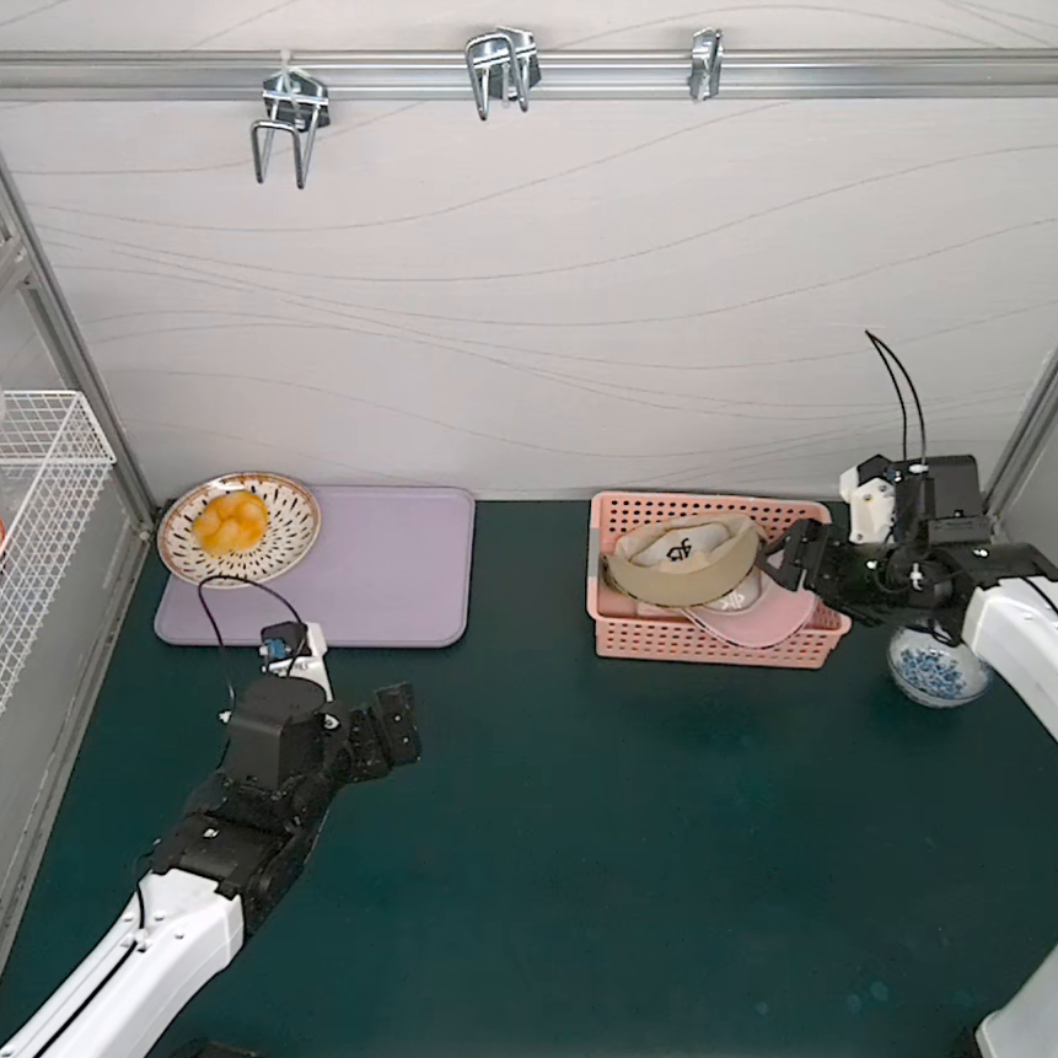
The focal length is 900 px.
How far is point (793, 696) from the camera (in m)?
1.047
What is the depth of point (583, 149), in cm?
90.3
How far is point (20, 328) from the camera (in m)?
0.994
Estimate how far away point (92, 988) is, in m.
0.487
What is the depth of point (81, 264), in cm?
99.1
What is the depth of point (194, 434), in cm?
115.1
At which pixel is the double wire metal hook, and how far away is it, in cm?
(295, 100), 79.4 cm
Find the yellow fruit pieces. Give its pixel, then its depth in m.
(236, 521), 1.160 m
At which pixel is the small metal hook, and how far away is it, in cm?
(705, 81), 79.3 cm
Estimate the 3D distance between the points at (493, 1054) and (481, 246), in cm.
79.9
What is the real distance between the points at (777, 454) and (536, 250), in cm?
46.1
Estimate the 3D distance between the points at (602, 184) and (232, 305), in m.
0.435
